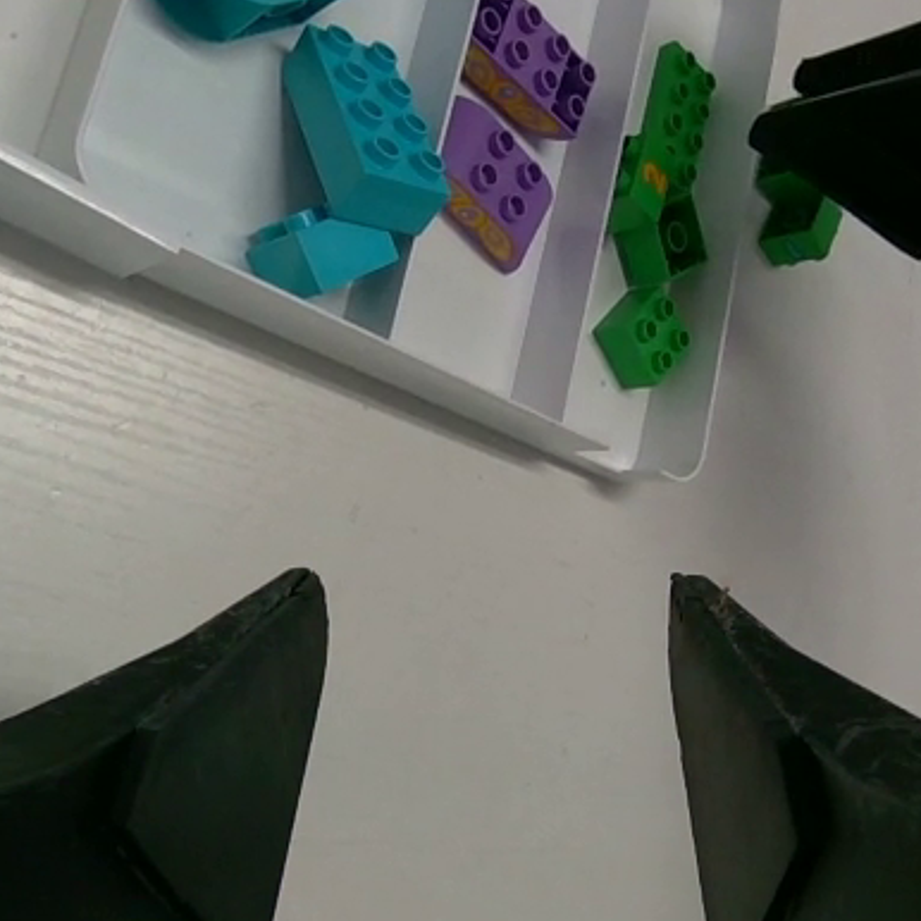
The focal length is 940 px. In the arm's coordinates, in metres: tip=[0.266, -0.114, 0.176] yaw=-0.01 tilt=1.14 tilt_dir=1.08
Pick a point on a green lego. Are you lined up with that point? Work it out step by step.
Green lego: at (645, 337)
Where the gripper would land if lowered straight down: (99, 567)
Error right in the picture: about 0.204 m
Error up in the picture: about 0.092 m
Picture right, in the arm's axes = (cos(yaw), sin(yaw)) = (cos(-0.01), sin(-0.01)) = (1.000, -0.010)
Picture up, in the arm's axes = (-sin(yaw), cos(yaw)) = (0.010, 1.000)
Move = error right * picture right + error up * picture up = 0.204 * (1.000, -0.010) + 0.092 * (0.010, 1.000) = (0.205, 0.090) m
Goal = tip + move = (0.266, -0.114) + (0.205, 0.090) = (0.471, -0.024) m
Distance to move = sqrt(0.205^2 + 0.090^2) = 0.224 m
Lined up (within 0.02 m)? 0.224 >= 0.02, so no
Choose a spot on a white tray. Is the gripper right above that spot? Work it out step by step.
White tray: at (8, 68)
Where the gripper would land if lowered straight down: (99, 567)
Error right in the picture: about -0.030 m
Error up in the picture: about 0.133 m
Picture right, in the arm's axes = (cos(yaw), sin(yaw)) = (cos(-0.01), sin(-0.01)) = (1.000, -0.010)
Picture up, in the arm's axes = (-sin(yaw), cos(yaw)) = (0.010, 1.000)
Move = error right * picture right + error up * picture up = -0.030 * (1.000, -0.010) + 0.133 * (0.010, 1.000) = (-0.029, 0.133) m
Goal = tip + move = (0.266, -0.114) + (-0.029, 0.133) = (0.237, 0.019) m
Distance to move = sqrt((-0.029)^2 + 0.133^2) = 0.136 m
Lined up (within 0.02 m)? 0.136 >= 0.02, so no
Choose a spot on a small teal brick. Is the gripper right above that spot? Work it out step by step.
Small teal brick: at (380, 168)
Where the gripper would land if lowered straight down: (99, 567)
Error right in the picture: about 0.054 m
Error up in the picture: about 0.115 m
Picture right, in the arm's axes = (cos(yaw), sin(yaw)) = (cos(-0.01), sin(-0.01)) = (1.000, -0.010)
Picture up, in the arm's axes = (-sin(yaw), cos(yaw)) = (0.010, 1.000)
Move = error right * picture right + error up * picture up = 0.054 * (1.000, -0.010) + 0.115 * (0.010, 1.000) = (0.055, 0.114) m
Goal = tip + move = (0.266, -0.114) + (0.055, 0.114) = (0.321, 0.000) m
Distance to move = sqrt(0.055^2 + 0.114^2) = 0.127 m
Lined up (within 0.02 m)? 0.127 >= 0.02, so no
